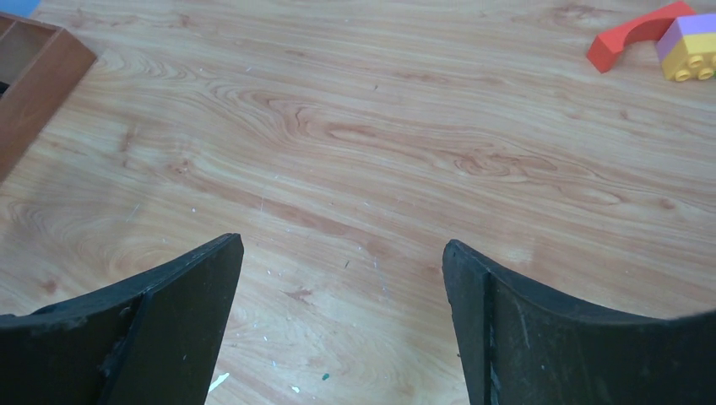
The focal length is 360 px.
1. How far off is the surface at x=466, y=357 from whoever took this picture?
approximately 117 millimeters
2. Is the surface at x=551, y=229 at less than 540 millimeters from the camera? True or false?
true
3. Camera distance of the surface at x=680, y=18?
approximately 295 millimeters
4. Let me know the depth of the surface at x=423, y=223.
approximately 306 millimeters
